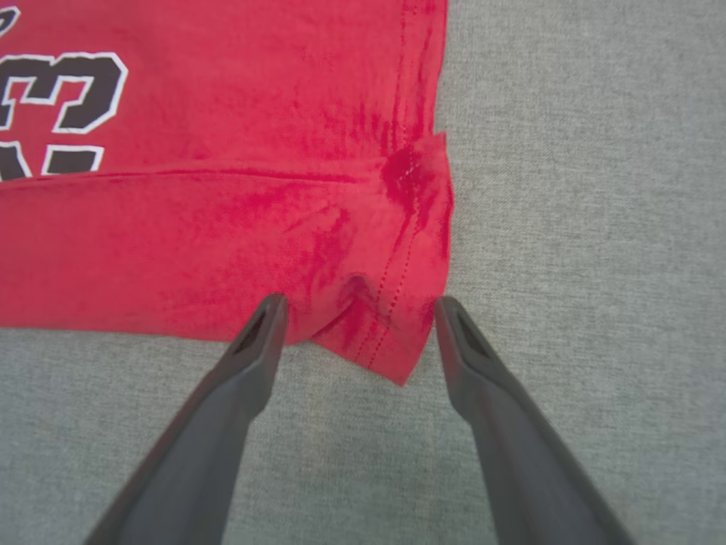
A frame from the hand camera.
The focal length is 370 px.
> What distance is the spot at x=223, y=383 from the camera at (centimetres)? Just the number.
7.4
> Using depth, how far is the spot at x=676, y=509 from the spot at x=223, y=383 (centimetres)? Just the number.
15.2
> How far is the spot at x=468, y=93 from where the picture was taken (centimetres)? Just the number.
15.3
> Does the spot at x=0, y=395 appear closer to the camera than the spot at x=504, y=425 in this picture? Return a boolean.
False
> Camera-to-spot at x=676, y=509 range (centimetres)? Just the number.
12.2
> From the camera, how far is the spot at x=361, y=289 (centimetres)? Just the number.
12.5
